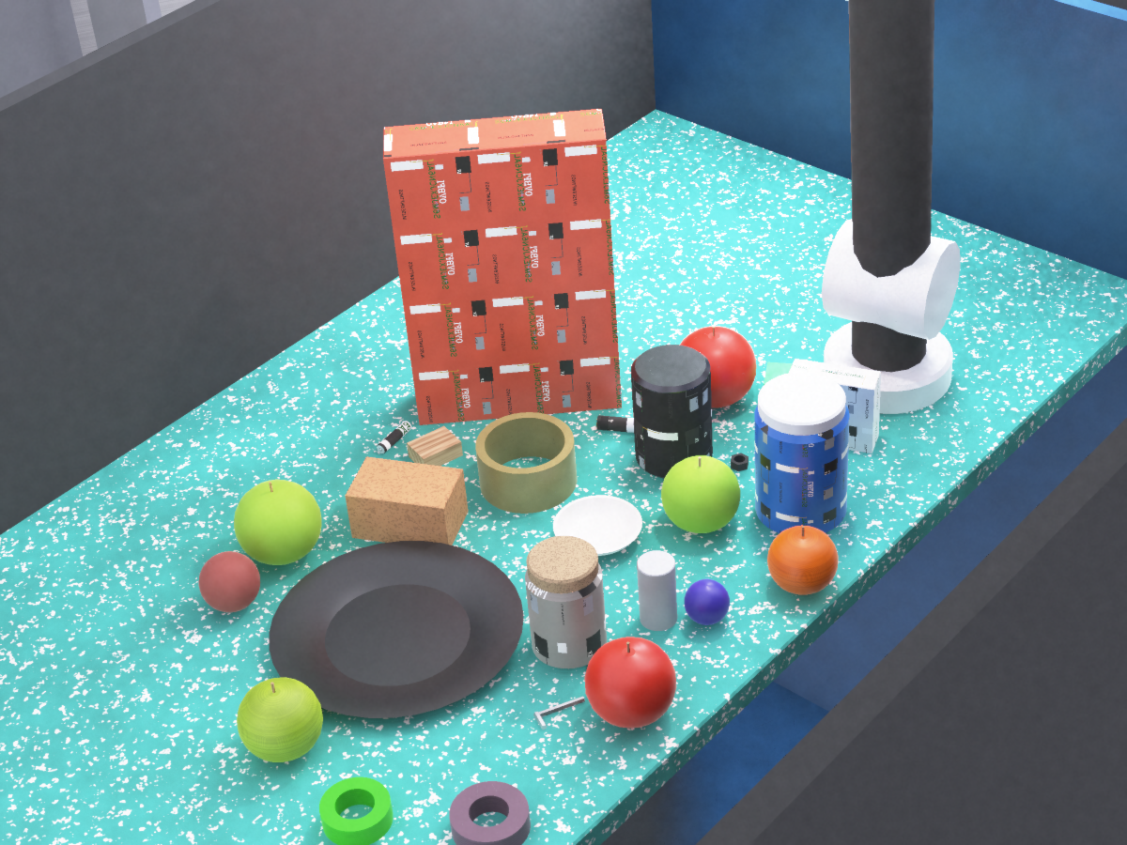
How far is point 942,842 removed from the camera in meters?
1.16

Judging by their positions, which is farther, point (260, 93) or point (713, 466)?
point (260, 93)

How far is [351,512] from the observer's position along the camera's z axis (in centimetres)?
188.8

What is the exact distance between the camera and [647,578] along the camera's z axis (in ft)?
5.74

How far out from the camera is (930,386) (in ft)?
6.53

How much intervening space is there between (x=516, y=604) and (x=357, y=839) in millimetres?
283

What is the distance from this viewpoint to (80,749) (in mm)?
1717

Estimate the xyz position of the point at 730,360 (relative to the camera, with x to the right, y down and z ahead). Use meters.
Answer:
(0.161, -0.060, 1.982)

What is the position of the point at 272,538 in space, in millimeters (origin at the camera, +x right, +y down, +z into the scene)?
(-260, 104, 1839)

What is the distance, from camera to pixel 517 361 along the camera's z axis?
199.6cm

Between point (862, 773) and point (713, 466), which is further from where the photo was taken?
point (713, 466)

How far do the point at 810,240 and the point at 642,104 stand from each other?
1.120ft

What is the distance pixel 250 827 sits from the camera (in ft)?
5.37

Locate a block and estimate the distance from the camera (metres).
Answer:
[435, 448], 1.980 metres

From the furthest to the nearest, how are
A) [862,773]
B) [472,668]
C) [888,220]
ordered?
[888,220] → [472,668] → [862,773]

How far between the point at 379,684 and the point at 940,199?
908 millimetres

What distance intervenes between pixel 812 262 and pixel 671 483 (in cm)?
46.5

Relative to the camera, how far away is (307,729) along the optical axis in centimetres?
166.2
